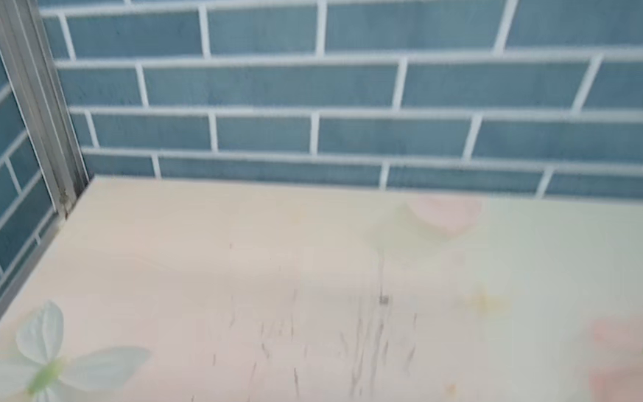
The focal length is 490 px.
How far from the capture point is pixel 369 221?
41.5 cm

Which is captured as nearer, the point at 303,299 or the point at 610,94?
the point at 303,299

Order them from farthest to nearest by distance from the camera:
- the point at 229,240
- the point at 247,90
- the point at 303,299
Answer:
the point at 247,90 > the point at 229,240 > the point at 303,299

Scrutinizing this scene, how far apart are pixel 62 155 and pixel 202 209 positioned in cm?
15.4

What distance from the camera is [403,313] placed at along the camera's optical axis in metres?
0.343

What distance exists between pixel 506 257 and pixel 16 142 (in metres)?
0.409

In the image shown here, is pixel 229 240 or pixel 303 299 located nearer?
pixel 303 299

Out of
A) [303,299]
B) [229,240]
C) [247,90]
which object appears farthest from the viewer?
[247,90]

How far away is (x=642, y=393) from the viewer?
1.018 ft

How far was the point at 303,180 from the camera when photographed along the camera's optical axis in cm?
47.3

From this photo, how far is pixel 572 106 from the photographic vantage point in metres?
0.434

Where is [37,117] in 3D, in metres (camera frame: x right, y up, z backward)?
(-0.257, 0.074, -0.421)

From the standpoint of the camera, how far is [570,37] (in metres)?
0.410

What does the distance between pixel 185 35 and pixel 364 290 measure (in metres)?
0.236

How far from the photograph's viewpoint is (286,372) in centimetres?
29.7

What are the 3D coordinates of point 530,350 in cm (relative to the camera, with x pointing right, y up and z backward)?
(11.9, -8.6, -32.7)

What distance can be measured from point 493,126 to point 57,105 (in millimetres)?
367

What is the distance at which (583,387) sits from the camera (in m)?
0.310

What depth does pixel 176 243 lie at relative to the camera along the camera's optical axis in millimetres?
386

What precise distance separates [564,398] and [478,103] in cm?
21.2

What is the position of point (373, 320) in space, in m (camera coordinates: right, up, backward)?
(0.031, -0.075, -0.336)

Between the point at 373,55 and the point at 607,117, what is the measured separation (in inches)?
6.70

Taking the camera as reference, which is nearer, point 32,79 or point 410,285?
point 410,285
